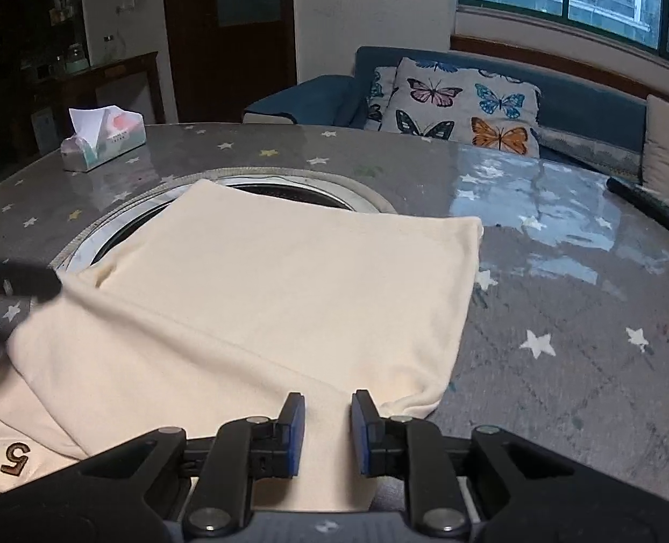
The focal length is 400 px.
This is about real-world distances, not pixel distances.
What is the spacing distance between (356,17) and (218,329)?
2049mm

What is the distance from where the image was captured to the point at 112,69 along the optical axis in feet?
6.244

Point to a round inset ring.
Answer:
[327, 184]

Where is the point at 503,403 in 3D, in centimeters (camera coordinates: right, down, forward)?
(9.1, 6.9, 19.3)

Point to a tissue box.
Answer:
[104, 138]

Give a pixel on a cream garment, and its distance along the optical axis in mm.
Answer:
(273,305), 258 mm

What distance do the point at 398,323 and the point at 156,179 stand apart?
14.84 inches

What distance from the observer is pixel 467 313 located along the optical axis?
253 millimetres

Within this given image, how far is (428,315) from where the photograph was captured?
241mm

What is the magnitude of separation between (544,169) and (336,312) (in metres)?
0.403

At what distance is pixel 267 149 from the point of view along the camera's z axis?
1.721 ft

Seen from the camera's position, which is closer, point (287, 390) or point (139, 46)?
point (287, 390)

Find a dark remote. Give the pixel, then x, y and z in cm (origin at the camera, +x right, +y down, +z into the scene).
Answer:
(660, 214), at (41.2, -8.4, 37.8)

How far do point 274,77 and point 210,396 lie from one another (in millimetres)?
2415

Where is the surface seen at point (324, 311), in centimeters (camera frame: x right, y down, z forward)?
(-0.7, 2.5, 25.0)

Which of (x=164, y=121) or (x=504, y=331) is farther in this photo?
(x=164, y=121)

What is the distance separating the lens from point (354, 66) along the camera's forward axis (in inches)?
70.40

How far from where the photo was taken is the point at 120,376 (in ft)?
0.636

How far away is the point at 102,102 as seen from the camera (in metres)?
2.487

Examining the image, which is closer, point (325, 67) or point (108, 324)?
point (108, 324)

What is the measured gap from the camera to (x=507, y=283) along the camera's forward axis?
0.279m
